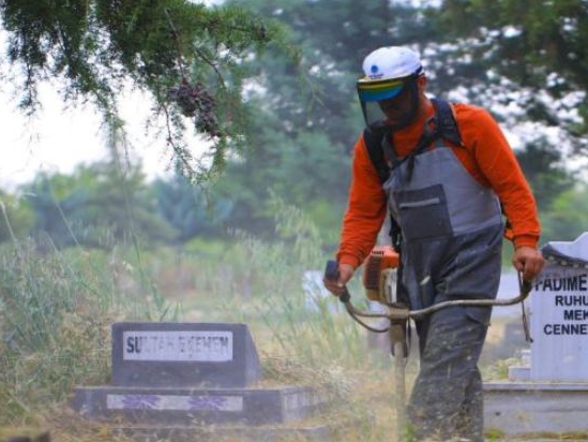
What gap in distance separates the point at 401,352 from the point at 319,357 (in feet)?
11.9

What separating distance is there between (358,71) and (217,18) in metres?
10.2

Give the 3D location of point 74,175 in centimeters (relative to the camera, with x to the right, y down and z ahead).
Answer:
(-919, -191, 5627)

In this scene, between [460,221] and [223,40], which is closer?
[460,221]

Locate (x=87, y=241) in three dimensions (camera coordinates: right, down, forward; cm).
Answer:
(-190, 19, 1236)

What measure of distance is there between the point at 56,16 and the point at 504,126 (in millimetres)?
11746

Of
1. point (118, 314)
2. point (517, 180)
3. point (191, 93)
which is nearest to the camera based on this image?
point (517, 180)

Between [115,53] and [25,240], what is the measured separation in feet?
7.89

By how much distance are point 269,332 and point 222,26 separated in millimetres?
4152

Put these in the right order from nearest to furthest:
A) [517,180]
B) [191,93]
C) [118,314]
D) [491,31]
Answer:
[517,180] < [191,93] < [118,314] < [491,31]

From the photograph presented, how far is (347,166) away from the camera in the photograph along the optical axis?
62.9ft

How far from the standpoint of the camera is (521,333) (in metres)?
16.9

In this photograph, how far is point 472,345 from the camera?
6206 millimetres

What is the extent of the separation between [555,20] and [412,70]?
9341 mm

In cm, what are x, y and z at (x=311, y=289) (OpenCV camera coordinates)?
(15, 58, 1124)

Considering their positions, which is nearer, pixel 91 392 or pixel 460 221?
pixel 460 221

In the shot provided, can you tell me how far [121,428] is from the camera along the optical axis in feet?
26.1

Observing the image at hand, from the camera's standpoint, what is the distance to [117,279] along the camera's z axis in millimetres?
10011

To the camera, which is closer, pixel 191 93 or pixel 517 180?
pixel 517 180

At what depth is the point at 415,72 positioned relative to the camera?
6.24 m

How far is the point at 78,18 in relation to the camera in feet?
25.0

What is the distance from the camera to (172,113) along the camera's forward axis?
779cm

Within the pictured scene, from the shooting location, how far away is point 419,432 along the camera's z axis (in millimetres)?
6107
